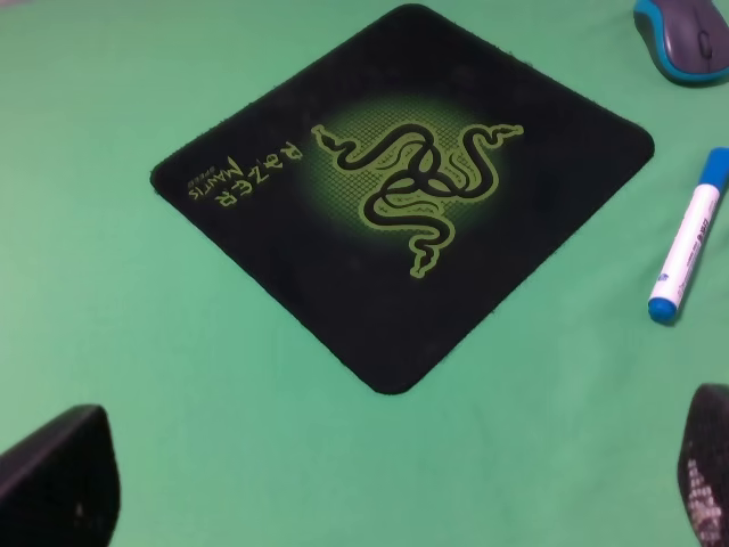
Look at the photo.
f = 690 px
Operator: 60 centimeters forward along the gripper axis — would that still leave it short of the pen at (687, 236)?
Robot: no
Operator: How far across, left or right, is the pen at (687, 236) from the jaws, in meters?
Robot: 0.193 meters right
